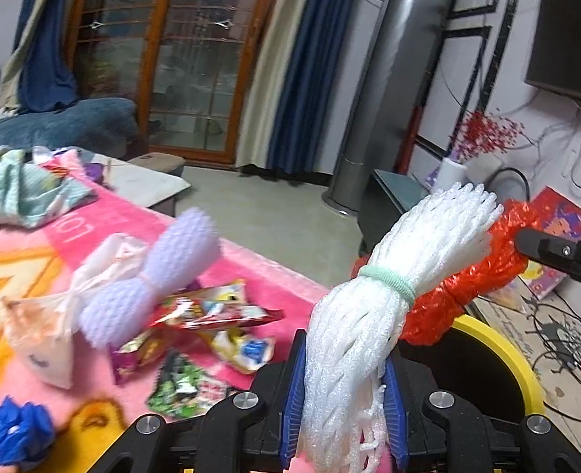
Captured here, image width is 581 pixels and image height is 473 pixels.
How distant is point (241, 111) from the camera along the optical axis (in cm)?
224.2

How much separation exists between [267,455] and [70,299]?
0.244 metres

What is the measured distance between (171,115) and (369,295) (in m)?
2.648

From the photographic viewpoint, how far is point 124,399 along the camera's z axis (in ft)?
0.658

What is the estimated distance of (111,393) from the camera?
0.664ft

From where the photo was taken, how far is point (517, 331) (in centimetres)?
54.9

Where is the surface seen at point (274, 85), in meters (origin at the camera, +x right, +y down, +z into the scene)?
(-0.128, -0.960, 1.906)

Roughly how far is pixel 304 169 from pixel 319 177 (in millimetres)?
149

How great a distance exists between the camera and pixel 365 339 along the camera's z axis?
0.083 meters

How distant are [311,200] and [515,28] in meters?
1.588

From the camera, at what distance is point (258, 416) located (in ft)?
0.238

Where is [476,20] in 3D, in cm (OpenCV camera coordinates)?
(94.6, -122.9, 125.6)

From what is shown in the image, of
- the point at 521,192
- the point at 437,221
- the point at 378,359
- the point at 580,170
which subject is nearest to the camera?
the point at 378,359

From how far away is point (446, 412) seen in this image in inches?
2.49

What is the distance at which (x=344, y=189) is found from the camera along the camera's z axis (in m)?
1.978

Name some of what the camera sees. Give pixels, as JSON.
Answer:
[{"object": "crumpled blue scrap", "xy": [18, 431]}, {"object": "pale green band", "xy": [390, 282]}, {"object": "clear plastic bag", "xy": [44, 329]}, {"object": "lilac foam net", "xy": [152, 281]}]

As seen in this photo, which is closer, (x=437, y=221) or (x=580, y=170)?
(x=437, y=221)
